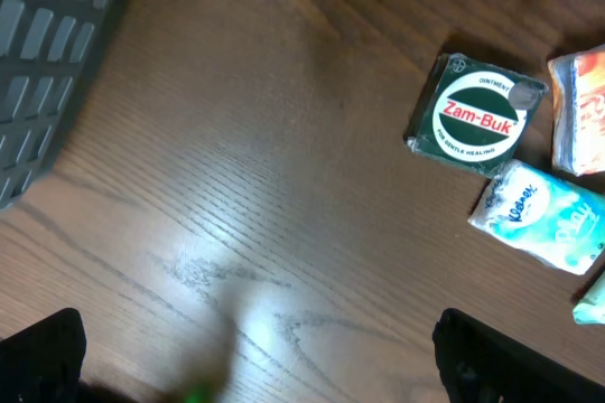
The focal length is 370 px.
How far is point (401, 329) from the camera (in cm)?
29.9
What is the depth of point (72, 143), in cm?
29.7
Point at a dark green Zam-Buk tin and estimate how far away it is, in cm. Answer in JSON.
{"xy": [481, 104], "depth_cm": 22.6}
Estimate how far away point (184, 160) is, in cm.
28.8
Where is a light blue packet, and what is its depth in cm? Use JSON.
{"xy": [542, 214], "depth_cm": 23.3}
